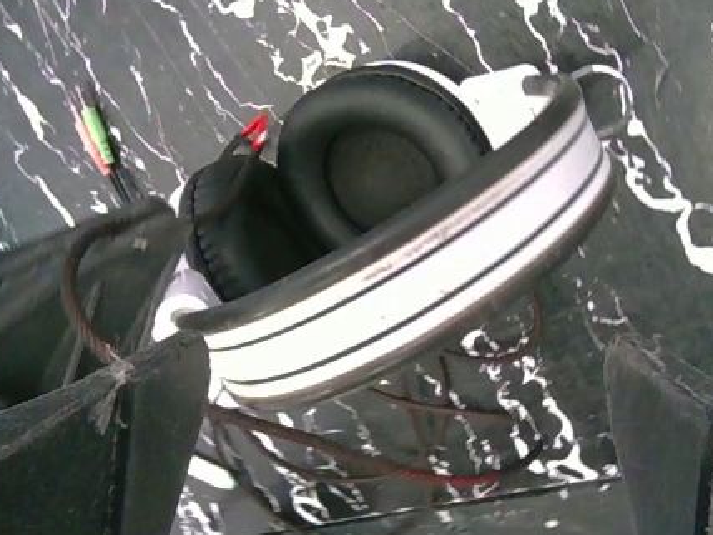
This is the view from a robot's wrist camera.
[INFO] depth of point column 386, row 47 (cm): 33.6
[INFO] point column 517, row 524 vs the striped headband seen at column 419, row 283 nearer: striped headband seen at column 419, row 283
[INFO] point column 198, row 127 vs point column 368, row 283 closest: point column 368, row 283
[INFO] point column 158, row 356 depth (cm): 13.2
